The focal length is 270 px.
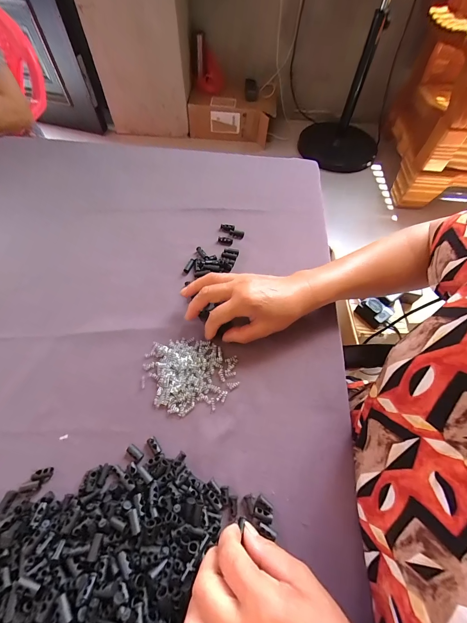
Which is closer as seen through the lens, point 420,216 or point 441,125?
point 441,125

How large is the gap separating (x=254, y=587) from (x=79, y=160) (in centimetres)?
65.7

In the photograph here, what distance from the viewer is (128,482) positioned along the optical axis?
0.27 metres

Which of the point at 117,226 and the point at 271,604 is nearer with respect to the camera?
the point at 271,604

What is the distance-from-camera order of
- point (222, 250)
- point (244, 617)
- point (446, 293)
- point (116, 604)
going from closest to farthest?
point (244, 617)
point (116, 604)
point (446, 293)
point (222, 250)

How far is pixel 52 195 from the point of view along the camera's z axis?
47.7 cm

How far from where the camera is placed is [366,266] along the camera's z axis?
342 millimetres

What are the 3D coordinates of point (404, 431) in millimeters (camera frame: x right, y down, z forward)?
(140, 98, 229)

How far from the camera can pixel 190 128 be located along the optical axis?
1.60 meters

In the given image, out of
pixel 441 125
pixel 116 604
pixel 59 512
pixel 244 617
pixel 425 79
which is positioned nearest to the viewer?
pixel 244 617

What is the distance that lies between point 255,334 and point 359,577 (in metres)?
0.24

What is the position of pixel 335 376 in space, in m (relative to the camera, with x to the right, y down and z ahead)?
(0.125, 0.079, 0.338)

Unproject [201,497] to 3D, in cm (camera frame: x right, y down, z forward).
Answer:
(-3.1, 18.1, 26.9)

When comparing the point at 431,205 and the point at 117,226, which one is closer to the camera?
the point at 117,226

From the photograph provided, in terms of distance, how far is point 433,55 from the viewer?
130.2cm

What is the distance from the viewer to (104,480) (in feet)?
0.91

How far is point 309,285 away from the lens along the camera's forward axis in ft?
1.10

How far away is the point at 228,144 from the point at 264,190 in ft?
4.27

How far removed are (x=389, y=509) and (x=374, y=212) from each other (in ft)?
4.22

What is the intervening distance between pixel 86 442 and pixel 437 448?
32.9 centimetres

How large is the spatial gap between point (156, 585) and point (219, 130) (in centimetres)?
193.5

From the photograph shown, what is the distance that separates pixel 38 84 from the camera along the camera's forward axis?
0.71 metres

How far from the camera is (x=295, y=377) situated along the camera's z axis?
13.21 inches
